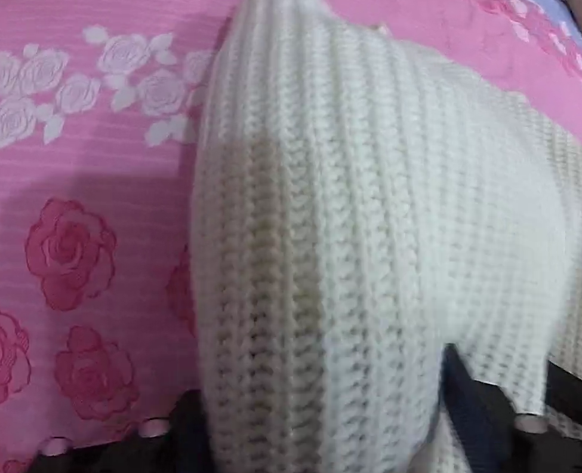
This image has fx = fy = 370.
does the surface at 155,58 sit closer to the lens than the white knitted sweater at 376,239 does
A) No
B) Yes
A
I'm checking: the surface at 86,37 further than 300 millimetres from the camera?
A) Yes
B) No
B
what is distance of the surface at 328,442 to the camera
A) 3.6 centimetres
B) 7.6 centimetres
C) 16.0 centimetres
B
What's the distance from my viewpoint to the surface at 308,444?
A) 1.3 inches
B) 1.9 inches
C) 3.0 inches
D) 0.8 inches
C
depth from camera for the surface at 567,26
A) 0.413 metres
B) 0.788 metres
A
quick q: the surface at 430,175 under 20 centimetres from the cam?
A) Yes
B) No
A
